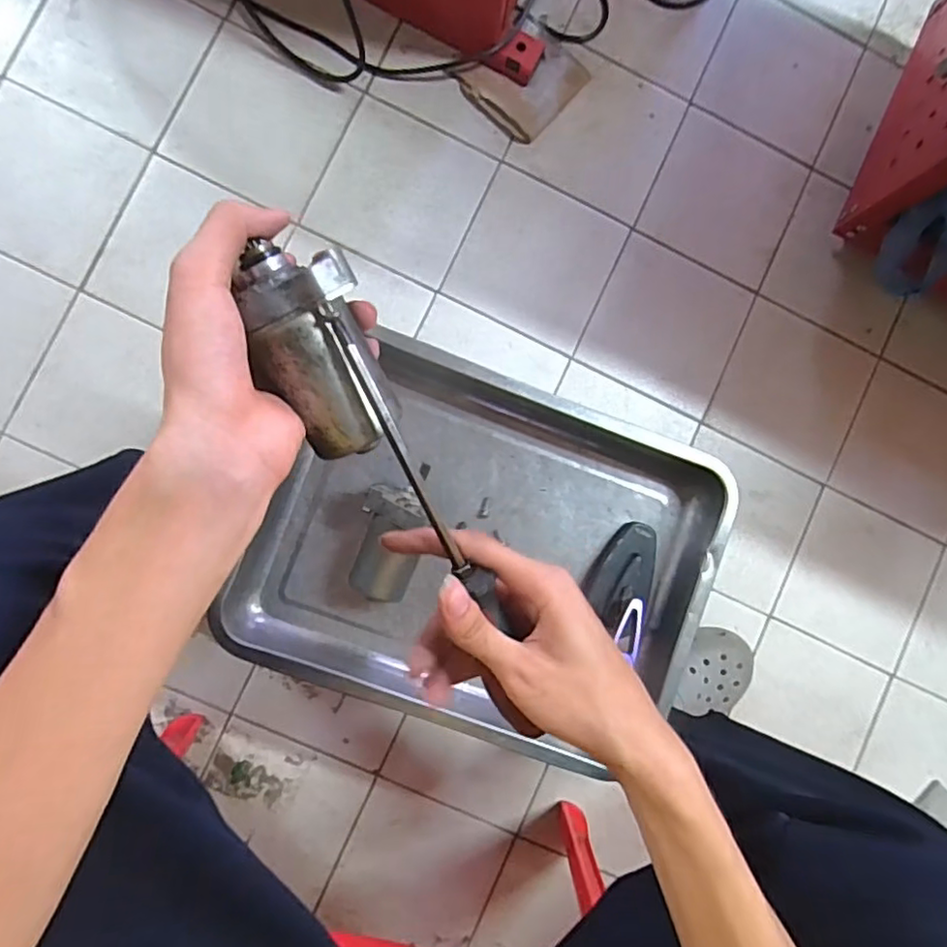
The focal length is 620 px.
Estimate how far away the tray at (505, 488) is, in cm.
54.0
